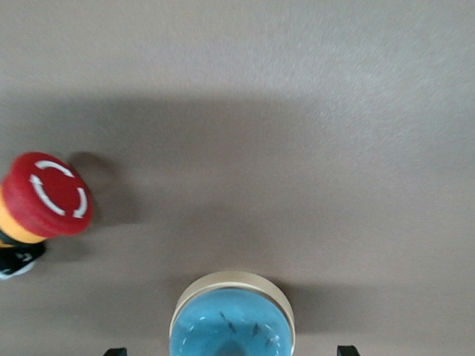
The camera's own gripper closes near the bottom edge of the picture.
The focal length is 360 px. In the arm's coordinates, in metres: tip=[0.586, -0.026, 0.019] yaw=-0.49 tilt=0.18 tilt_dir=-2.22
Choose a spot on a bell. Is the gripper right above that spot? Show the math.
Bell: pixel (232, 340)
Where the gripper would land: (232, 353)
Error right in the picture: about 0.001 m
Error up in the picture: about 0.011 m
Picture right, in the arm's axes = (cos(yaw), sin(yaw)) = (cos(-0.49), sin(-0.49)) = (0.882, -0.471)
Picture up, in the arm's axes = (-sin(yaw), cos(yaw)) = (0.471, 0.882)
Move = error right * picture right + error up * picture up = 0.001 * (0.882, -0.471) + 0.011 * (0.471, 0.882) = (0.006, 0.009) m
New position = tip + move = (0.586, -0.026) + (0.006, 0.009) = (0.592, -0.017) m
Length of the move = sqrt(0.006^2 + 0.009^2) = 0.011 m
Lined up (within 0.02 m)? 0.011 < 0.02, so yes
